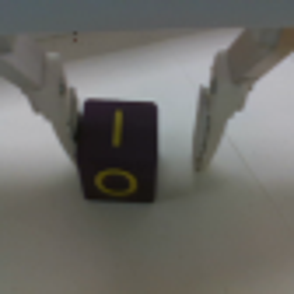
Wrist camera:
The span of the purple block @ x=120, y=152 from edge to edge is 1 inch.
